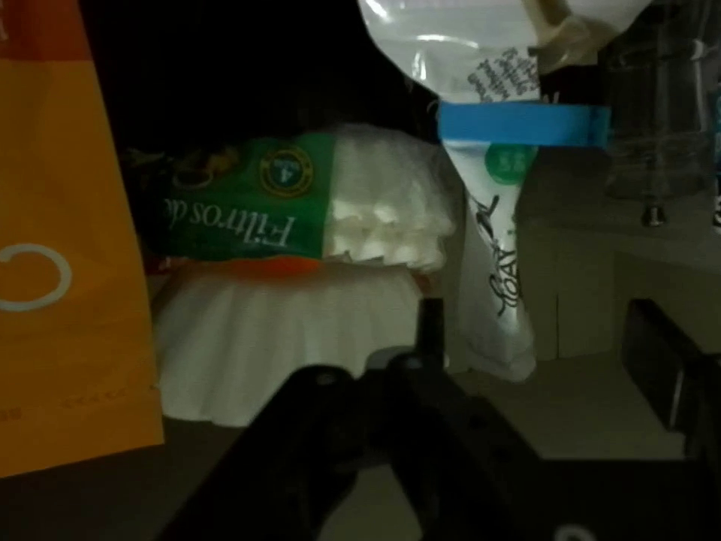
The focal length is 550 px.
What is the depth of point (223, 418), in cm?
18.1
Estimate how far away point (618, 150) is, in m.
0.333
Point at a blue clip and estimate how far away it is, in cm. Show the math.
Position in the image: (523, 124)
Opposite edges: (437, 120), (609, 127)
Apparent size = √((609 − 437)² + (127 − 120)²) = 172 px
Physical size ≈ 6.3 cm
Distance from the camera = focal length × physical size ÷ apparent size = 550 × 6.3 ÷ 172 = 20.1 cm
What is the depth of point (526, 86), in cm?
18.8
